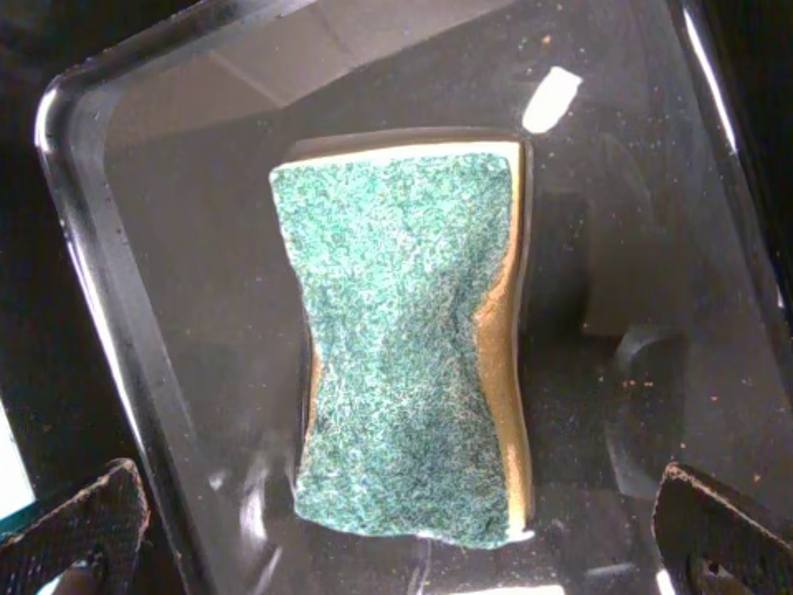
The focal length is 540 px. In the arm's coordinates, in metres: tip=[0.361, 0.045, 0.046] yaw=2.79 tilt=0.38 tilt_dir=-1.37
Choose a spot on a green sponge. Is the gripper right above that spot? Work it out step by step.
Green sponge: pixel (410, 337)
Where the gripper would land: (420, 437)
Offset right in the picture ≈ -0.003 m
Offset up in the picture ≈ 0.022 m
Picture right, in the arm's axes = (cos(yaw), sin(yaw)) = (cos(2.79), sin(2.79)) = (-0.939, 0.344)
Picture up, in the arm's axes = (-sin(yaw), cos(yaw)) = (-0.344, -0.939)
Move = offset right · picture right + offset up · picture up = -0.003 · (-0.939, 0.344) + 0.022 · (-0.344, -0.939) = (-0.005, -0.022) m
Target = tip + move = (0.361, 0.045) + (-0.005, -0.022) = (0.356, 0.023) m
Distance to move = √((-0.005)² + (-0.022)²) = 0.023 m
Lined up (within 0.02 m)? 0.023 ≥ 0.02, so no
